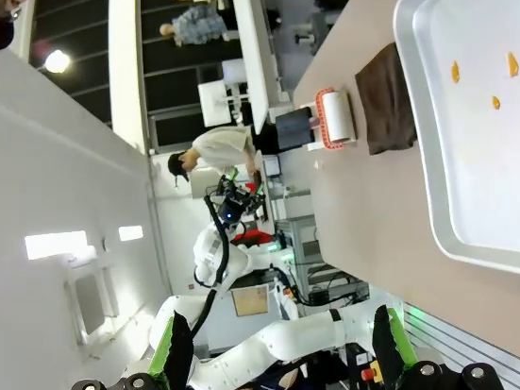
Question: Determine whether the white paper roll or the tray is closer to the camera. Tell me briefly.
Answer: The tray, by the look of it.

Question: What would a ruler say the white paper roll is, lengthwise in millimeters? Tell me briefly.
Answer: 108 mm or so.

Question: How far is the brown cloth from where the picture was taken in millimeters? Tell me briefly.
Answer: It's 543 mm away.

